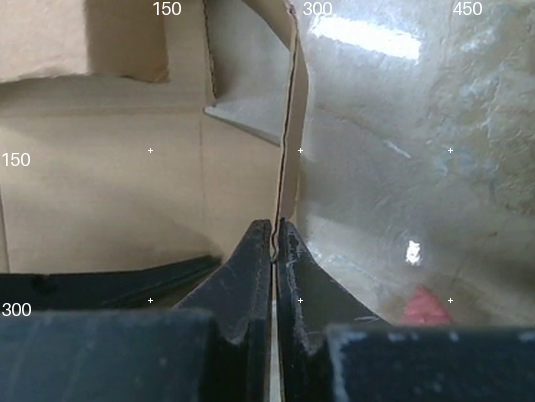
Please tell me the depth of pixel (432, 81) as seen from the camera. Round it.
Around 8in

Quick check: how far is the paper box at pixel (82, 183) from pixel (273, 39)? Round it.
Around 4in

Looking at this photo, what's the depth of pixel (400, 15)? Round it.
Around 8in

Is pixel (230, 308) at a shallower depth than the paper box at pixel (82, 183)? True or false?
True

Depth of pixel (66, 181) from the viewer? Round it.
Around 9in

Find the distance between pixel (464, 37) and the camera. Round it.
Around 8in

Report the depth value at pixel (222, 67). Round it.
Around 8in

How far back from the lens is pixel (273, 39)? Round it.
Around 8in

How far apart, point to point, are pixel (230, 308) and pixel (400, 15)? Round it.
Around 6in

